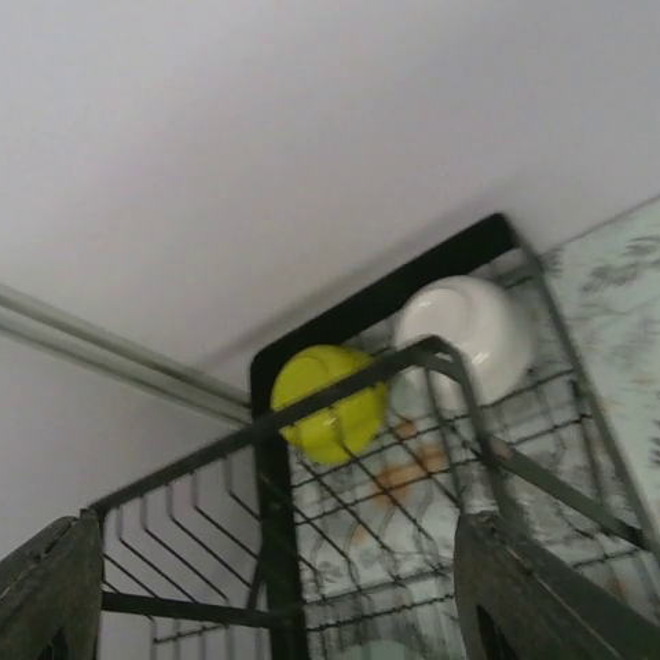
To grasp the yellow-green bowl at 333,433, the jaws have to slide right.
To grasp the white bowl at 462,310, the jaws have to slide right.
In the tool frame, the dish rack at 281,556 is offset from the fingertips by 0.8 cm right, 32.4 cm down and 31.1 cm forward.
In the pointing direction, the distance still to close between the jaws and the yellow-green bowl at 333,433 is 36.0 cm.
Looking down the gripper's axis, the fingertips are behind the white bowl at 462,310 by 34.9 cm.
